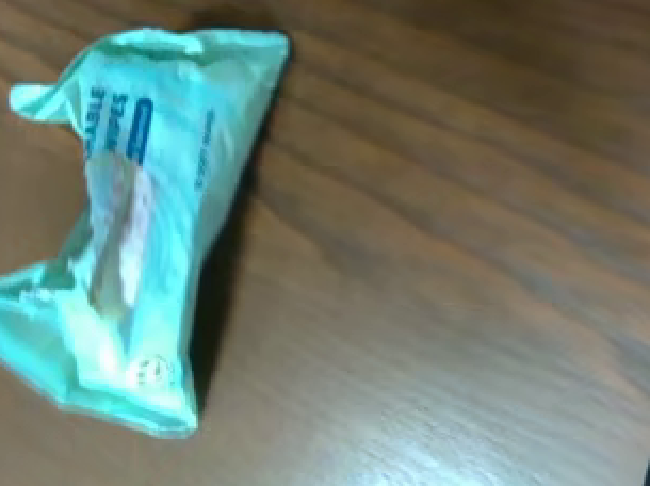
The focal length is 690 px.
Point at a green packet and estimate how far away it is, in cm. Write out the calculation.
Position in the image: (82, 320)
Edges: (60, 405), (152, 31)
Size in pixels = sqrt((152 - 60)**2 + (405 - 31)**2) = 385 px
Real size ~ 11.1 cm
Distance from the camera = focal length * real size / size in pixels = 690 * 11.1 / 385 = 19.9 cm
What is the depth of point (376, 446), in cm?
19.8
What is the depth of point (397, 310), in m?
0.193
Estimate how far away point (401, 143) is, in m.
0.189
